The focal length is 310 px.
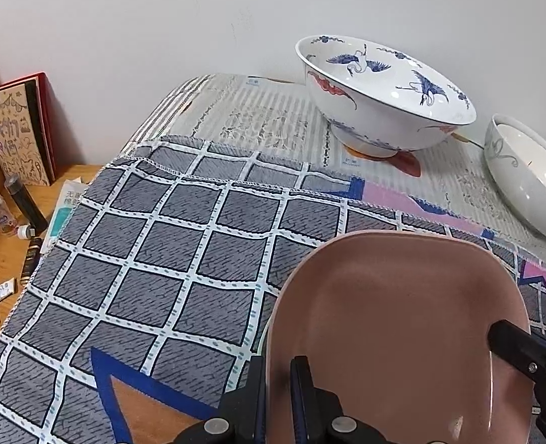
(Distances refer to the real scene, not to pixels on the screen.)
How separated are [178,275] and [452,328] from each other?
6.12 inches

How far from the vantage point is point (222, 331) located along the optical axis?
14.8 cm

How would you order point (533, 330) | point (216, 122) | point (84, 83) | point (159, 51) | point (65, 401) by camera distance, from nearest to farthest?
point (65, 401) < point (533, 330) < point (216, 122) < point (159, 51) < point (84, 83)

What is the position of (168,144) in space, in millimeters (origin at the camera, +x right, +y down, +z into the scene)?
(-88, -69, 252)

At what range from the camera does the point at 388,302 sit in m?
0.14

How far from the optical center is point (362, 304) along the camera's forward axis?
0.452 ft

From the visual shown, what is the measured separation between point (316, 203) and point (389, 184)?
9.0 cm

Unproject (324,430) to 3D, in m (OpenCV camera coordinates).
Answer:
(0.014, 0.054, 0.067)

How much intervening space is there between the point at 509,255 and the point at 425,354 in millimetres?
159

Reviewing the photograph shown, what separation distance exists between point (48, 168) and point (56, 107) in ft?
0.37

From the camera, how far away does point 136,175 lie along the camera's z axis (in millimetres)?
224

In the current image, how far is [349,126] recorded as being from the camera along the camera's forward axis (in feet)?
0.81

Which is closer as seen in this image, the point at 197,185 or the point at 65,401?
the point at 65,401

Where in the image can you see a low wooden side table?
(0, 259)

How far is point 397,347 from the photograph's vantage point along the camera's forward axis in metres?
0.13

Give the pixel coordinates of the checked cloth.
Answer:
(161,259)

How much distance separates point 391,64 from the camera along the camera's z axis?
0.32 m

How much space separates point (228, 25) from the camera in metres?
0.33

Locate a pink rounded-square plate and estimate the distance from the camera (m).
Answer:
(393, 340), 0.133 m

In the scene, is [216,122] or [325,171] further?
[216,122]
